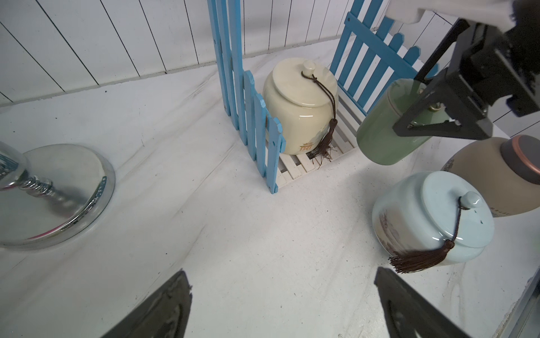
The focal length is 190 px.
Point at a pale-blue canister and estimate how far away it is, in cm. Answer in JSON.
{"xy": [429, 214], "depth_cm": 23.4}
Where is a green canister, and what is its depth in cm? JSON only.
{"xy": [379, 137], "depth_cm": 25.0}
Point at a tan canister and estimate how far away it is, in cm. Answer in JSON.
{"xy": [490, 175], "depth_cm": 28.4}
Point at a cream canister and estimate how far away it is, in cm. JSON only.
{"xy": [298, 111], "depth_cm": 26.4}
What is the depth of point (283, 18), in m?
0.501
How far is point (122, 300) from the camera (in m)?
0.239
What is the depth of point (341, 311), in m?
0.274
